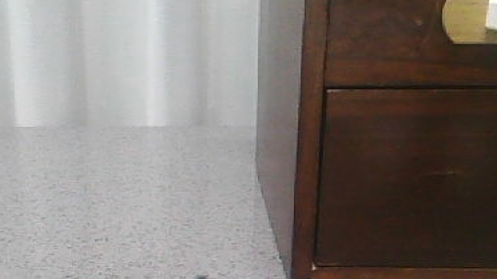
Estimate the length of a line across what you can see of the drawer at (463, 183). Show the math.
True span ≈ 9.8 cm
Edge pixels: (463, 91), (463, 267)
Span in the image = 267 − 91 = 176 px
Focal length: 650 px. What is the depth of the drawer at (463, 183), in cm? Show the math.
Depth = focal length × true span ÷ span in the image = 650 × 9.8 ÷ 176 = 36.2 cm
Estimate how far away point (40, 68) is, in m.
0.759
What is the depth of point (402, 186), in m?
0.351
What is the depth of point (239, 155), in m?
0.661
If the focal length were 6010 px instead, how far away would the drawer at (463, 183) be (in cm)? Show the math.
Depth = focal length × true span ÷ span in the image = 6010 × 9.8 ÷ 176 = 334.6 cm
